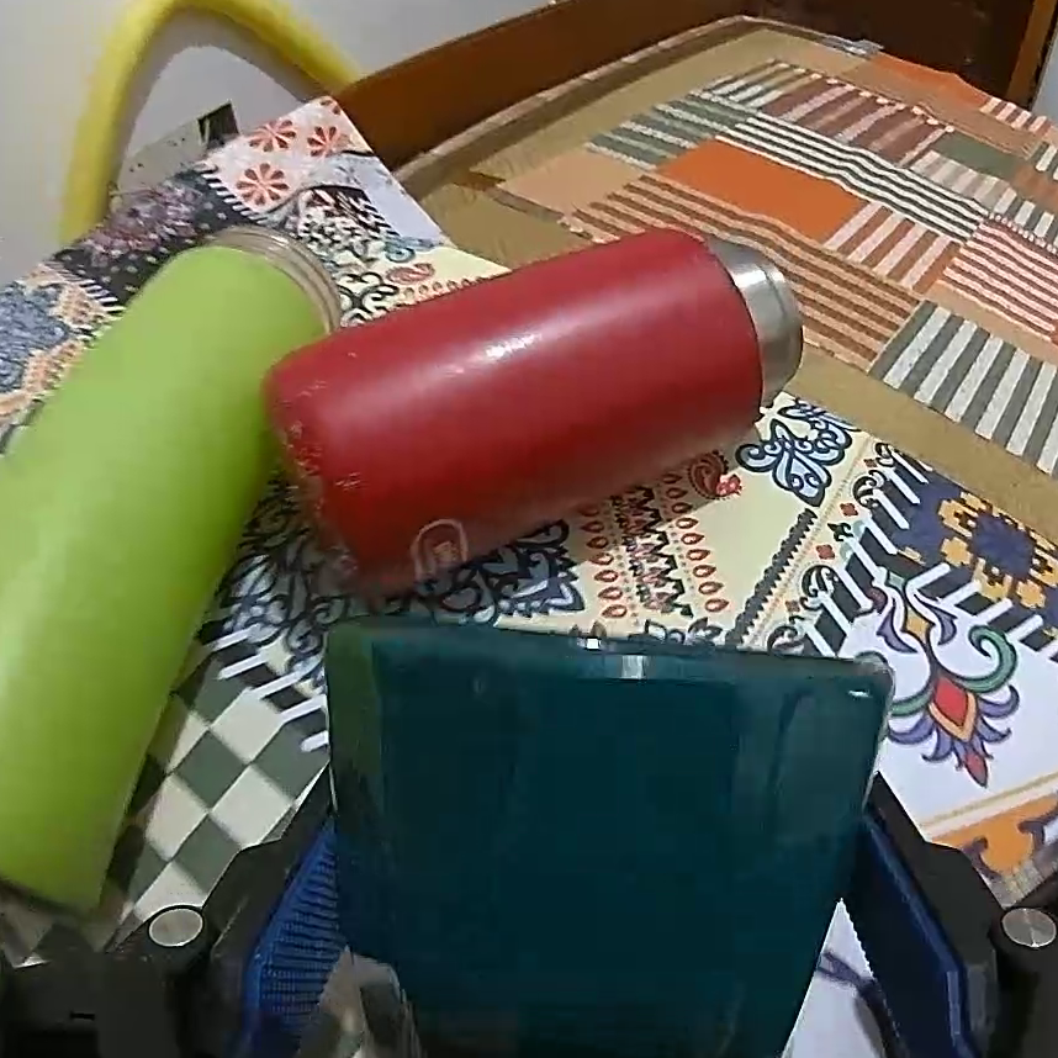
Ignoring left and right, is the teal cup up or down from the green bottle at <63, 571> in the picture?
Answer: down
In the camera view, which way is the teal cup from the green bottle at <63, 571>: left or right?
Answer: right
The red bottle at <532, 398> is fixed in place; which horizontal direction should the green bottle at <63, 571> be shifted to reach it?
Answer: right
